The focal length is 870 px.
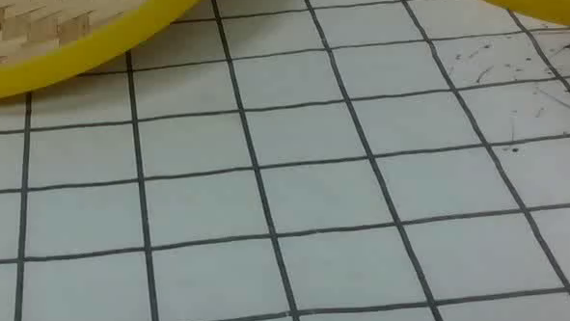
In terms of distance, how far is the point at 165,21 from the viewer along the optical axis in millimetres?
371

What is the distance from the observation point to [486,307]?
302mm

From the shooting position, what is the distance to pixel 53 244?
0.32 meters

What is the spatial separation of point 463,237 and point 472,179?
0.109ft

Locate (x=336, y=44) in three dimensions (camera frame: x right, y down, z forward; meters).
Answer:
(0.024, -0.055, 0.425)

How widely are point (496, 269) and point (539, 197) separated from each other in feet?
0.15

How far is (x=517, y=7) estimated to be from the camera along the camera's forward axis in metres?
0.45

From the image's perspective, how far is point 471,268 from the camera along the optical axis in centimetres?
31.5

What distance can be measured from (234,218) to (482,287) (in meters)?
0.09

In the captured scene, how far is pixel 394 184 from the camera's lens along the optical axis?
349mm

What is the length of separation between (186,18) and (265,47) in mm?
48

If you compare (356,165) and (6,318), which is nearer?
(6,318)

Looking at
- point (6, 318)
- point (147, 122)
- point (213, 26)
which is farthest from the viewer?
point (213, 26)

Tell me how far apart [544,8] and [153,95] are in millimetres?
192

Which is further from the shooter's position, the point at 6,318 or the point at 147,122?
the point at 147,122

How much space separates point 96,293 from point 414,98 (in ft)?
0.56

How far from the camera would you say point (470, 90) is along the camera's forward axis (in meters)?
0.40

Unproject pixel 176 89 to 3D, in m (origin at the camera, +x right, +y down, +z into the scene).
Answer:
(-0.049, -0.033, 0.394)

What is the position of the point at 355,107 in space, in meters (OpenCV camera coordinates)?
(0.030, -0.023, 0.387)

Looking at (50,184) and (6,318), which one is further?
(50,184)

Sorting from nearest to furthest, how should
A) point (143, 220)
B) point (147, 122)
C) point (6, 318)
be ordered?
1. point (6, 318)
2. point (143, 220)
3. point (147, 122)

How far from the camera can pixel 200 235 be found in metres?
0.32

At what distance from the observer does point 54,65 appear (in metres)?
0.36
